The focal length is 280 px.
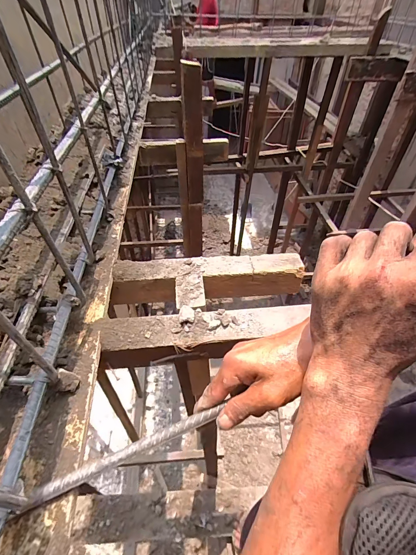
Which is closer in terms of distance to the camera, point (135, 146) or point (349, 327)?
point (349, 327)

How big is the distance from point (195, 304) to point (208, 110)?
3.644 feet

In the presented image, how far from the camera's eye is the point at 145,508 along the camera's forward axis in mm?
1101

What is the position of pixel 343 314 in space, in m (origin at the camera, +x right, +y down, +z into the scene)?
(0.103, 0.028, 0.212)

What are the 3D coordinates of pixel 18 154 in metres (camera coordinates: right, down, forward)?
(-0.378, -0.246, 0.561)

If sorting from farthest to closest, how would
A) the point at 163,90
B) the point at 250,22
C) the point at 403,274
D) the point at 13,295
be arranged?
the point at 250,22 → the point at 163,90 → the point at 13,295 → the point at 403,274

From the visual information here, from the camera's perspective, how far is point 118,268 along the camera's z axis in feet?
1.552

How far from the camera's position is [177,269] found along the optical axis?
486 mm

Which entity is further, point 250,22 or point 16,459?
point 250,22

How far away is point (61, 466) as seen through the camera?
11.32 inches

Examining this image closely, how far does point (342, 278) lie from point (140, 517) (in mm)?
1318

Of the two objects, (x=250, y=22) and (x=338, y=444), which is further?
(x=250, y=22)

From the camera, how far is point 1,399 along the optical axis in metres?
0.328

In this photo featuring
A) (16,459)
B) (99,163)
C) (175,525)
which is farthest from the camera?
(175,525)

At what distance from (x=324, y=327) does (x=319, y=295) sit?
1.04 inches

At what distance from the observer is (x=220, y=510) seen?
110.1 centimetres

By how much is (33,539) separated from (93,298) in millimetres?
269

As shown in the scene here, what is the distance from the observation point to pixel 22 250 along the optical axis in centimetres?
44.3

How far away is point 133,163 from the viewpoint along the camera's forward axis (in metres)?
0.730

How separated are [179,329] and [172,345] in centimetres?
2.5

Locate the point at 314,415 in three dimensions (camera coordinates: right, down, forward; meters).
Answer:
(0.080, 0.104, 0.212)

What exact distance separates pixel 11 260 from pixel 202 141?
2.124 feet

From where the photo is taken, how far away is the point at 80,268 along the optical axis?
417 millimetres
